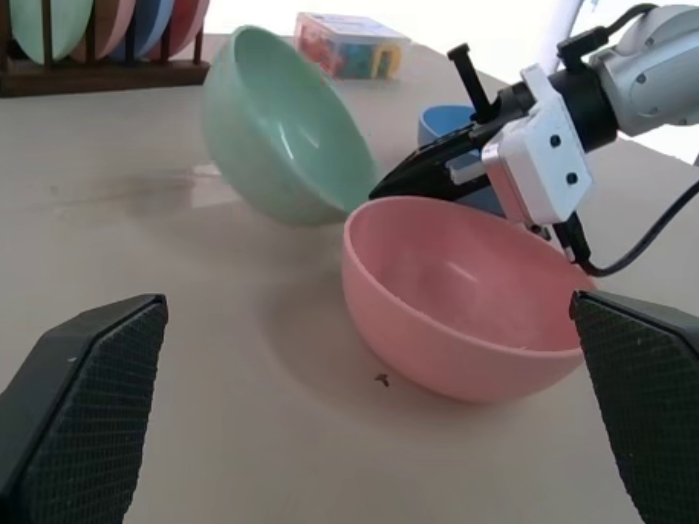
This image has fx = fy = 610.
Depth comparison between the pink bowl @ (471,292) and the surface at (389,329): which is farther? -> The pink bowl @ (471,292)
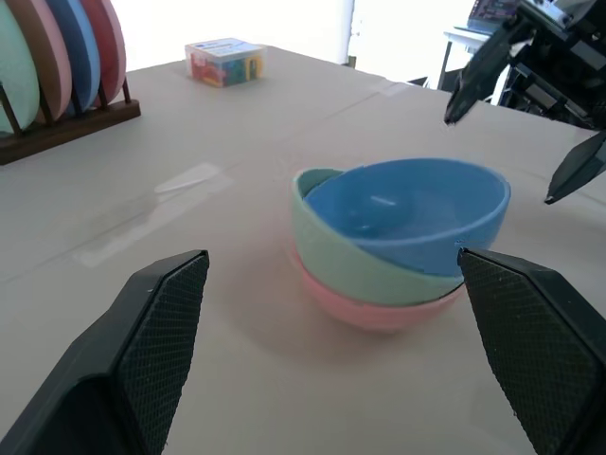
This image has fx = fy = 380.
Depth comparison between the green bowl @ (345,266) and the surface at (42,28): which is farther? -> The surface at (42,28)
